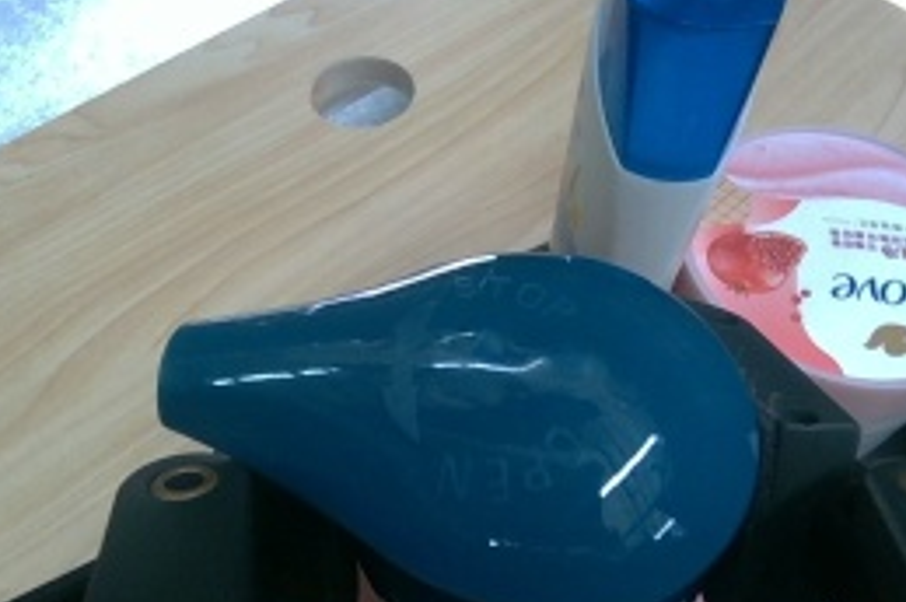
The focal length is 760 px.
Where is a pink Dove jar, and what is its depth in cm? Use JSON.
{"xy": [848, 250], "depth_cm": 22.0}
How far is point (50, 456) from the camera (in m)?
0.268
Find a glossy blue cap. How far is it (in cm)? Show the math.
Location: (498, 407)
Opposite edges: (342, 298), (698, 582)
Size in the image = √((698 - 342)² + (582 - 298)²) = 455 px
True size ≈ 4.4 cm
Distance = focal length × true size / size in the image = 760 × 4.4 / 455 = 7.3 cm
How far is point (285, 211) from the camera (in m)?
0.326
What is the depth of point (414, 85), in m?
0.367
